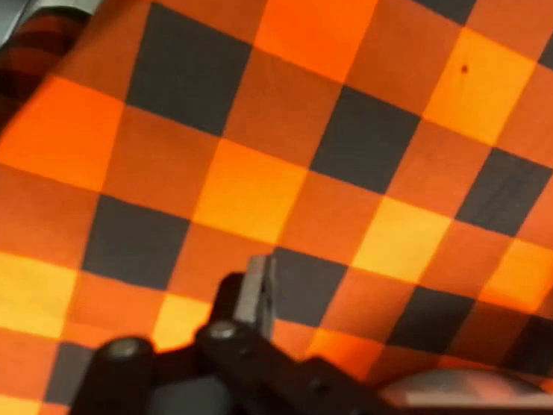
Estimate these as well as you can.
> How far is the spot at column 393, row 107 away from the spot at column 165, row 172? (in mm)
101 millimetres.
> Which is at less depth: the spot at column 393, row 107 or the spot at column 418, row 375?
The spot at column 393, row 107.
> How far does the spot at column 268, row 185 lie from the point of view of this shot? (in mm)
242 millimetres.
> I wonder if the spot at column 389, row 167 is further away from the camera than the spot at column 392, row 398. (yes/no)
No.
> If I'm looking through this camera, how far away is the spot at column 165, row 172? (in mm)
233 millimetres.
